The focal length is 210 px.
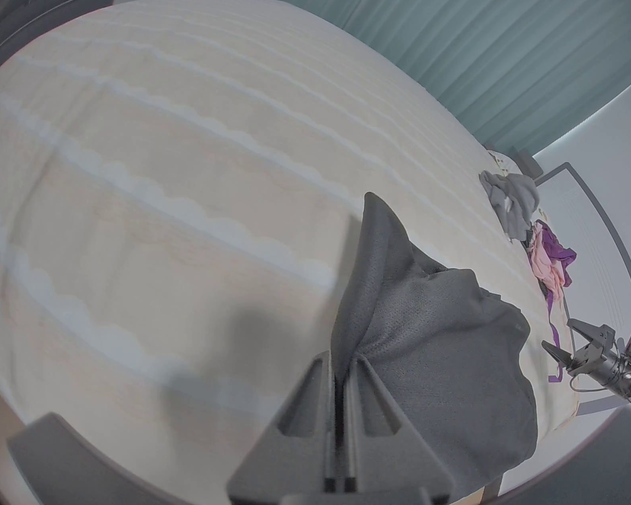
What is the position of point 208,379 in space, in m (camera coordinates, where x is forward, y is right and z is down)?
(0.081, -0.050, 0.057)

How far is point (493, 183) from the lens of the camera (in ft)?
1.437

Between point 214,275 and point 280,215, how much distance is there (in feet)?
0.181

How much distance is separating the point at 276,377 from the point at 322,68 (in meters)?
0.416

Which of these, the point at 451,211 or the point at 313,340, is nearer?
the point at 313,340

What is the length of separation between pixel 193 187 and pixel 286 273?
0.077 m

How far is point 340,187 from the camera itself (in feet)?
0.553

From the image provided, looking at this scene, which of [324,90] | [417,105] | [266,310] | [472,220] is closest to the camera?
[266,310]

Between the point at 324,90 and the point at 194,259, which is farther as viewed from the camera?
the point at 324,90

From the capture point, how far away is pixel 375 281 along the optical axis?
111 mm

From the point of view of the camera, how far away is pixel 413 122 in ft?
1.171

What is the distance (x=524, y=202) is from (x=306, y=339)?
23.37 inches

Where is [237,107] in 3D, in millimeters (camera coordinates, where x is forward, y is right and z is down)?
(157, -72, -127)

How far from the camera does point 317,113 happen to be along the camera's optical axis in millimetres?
204

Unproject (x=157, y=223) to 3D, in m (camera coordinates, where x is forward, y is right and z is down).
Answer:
(0.098, -0.086, -0.015)

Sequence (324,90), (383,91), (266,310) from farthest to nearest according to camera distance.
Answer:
(383,91)
(324,90)
(266,310)

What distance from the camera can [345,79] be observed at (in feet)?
0.983

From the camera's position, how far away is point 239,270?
0.355ft

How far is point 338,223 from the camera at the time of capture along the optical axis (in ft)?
0.496

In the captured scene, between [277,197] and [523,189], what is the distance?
613mm

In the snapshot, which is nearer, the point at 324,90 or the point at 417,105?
the point at 324,90

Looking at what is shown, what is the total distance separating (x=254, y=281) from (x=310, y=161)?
0.111 metres

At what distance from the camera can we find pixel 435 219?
22.2cm
